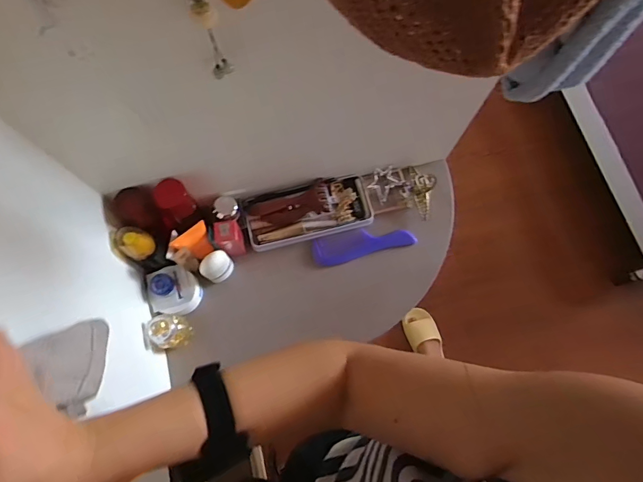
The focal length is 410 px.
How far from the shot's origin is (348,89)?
0.741 metres

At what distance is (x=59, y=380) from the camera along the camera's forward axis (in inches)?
12.79

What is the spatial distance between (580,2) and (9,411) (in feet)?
1.337

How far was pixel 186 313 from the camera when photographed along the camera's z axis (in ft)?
2.264

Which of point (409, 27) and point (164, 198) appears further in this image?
point (164, 198)

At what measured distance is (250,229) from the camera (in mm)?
725

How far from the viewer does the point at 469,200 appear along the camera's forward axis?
2017mm

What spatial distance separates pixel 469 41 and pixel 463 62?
0.014 meters

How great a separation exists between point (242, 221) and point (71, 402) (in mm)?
433

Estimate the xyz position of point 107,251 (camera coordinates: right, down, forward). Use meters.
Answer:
(-0.299, 0.015, 0.573)

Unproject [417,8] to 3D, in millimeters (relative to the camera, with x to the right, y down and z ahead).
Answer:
(49, -118, 209)

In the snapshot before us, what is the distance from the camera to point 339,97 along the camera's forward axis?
752 mm

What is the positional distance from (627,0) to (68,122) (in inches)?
24.35

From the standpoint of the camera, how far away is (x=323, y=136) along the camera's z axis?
79.2 cm

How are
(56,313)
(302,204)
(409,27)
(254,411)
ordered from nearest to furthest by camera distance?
(409,27) < (254,411) < (56,313) < (302,204)

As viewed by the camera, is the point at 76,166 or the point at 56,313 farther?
the point at 76,166

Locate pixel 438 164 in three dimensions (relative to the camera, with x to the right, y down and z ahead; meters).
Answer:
(0.223, -0.146, 0.782)

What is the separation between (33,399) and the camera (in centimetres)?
27.7

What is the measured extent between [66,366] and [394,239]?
551mm

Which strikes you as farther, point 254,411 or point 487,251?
point 487,251

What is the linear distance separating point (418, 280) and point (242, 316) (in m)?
0.326

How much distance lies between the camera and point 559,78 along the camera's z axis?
0.351m

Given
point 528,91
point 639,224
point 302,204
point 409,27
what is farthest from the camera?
point 639,224
